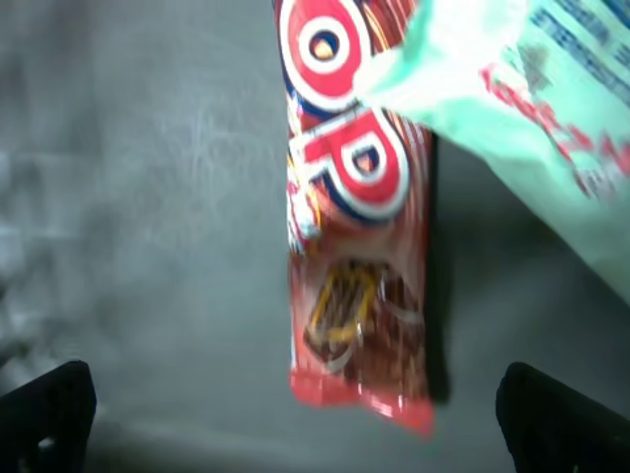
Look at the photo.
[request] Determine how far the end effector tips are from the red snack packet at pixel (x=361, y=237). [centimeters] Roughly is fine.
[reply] about 5 cm
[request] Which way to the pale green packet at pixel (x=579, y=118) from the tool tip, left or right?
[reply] right
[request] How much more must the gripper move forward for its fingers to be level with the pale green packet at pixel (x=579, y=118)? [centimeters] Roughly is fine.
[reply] about 3 cm
